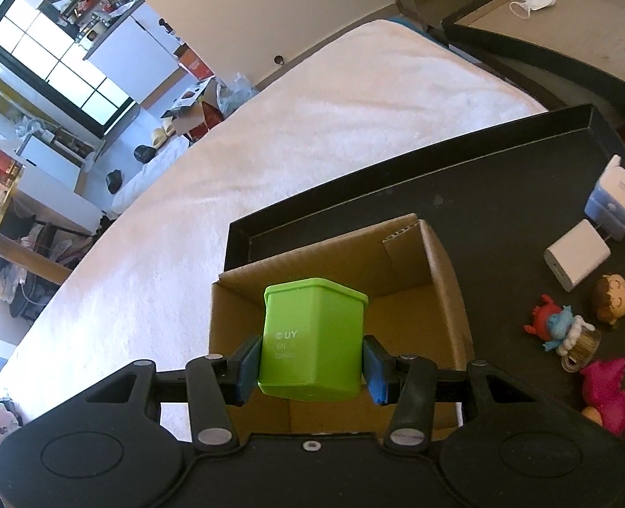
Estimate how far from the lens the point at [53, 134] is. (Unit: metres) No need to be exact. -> About 2.08 m
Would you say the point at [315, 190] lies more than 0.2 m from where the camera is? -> Yes
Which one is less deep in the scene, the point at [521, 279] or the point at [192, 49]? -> The point at [521, 279]
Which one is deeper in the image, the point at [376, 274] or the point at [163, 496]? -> The point at [376, 274]
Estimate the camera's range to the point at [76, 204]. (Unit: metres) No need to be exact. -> About 1.48 m
